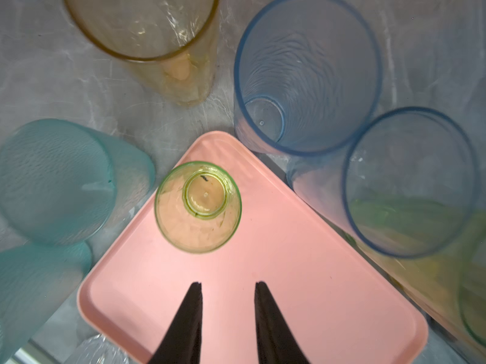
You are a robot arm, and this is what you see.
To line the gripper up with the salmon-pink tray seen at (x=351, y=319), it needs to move 15.5 centimetres to the right.
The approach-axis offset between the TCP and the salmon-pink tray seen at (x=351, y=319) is 10.2 centimetres.
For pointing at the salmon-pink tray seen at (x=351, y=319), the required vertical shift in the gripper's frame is down.
